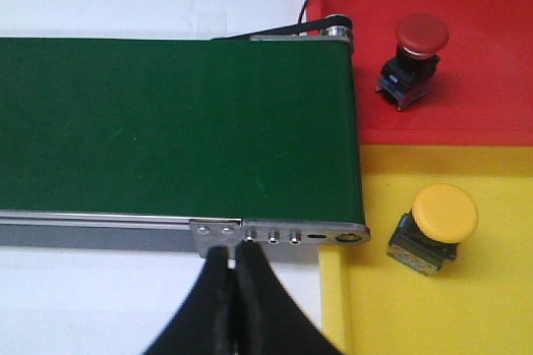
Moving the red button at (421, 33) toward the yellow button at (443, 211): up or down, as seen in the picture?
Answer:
Down.
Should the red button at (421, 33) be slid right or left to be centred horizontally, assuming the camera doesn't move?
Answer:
Left.
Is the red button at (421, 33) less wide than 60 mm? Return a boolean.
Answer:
True
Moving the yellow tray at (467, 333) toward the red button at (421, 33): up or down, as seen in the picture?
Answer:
Up.
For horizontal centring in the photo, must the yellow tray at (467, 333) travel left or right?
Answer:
Left.
